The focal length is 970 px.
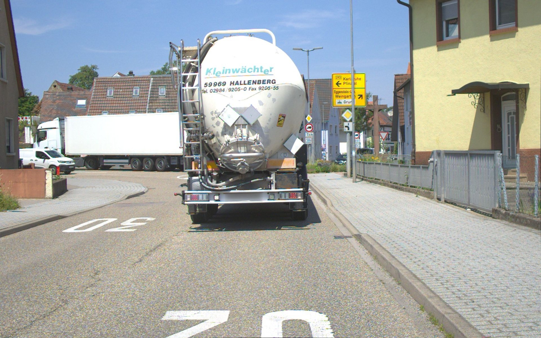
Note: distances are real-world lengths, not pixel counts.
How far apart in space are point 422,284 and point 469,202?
11.8 m

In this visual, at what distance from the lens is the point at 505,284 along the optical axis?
9837 millimetres

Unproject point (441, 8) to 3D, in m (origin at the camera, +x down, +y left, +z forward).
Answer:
(-5.33, -5.93, 33.01)

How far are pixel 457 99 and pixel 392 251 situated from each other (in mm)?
19814

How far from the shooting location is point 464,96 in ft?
105

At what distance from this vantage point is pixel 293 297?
395 inches

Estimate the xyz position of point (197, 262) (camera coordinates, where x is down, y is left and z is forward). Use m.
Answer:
(1.35, 1.00, 13.51)

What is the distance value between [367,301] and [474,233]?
614 centimetres

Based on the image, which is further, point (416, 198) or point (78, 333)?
point (416, 198)

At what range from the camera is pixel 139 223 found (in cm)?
2099

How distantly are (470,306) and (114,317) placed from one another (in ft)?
10.6

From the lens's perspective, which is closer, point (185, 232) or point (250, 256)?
point (250, 256)

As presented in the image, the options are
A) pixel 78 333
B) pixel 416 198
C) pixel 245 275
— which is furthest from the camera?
pixel 416 198

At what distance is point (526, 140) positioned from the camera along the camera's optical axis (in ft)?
96.8

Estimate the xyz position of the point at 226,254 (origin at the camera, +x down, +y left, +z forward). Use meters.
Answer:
(1.33, 0.62, 14.42)

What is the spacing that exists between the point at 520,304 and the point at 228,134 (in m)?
10.0

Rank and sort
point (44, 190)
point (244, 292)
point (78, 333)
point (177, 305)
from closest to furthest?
point (78, 333)
point (177, 305)
point (244, 292)
point (44, 190)

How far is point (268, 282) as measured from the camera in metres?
11.3

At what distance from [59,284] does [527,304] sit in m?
5.44

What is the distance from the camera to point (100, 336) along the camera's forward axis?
7.98 meters

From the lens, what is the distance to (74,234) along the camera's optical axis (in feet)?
61.0

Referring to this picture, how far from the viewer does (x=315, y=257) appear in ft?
45.9
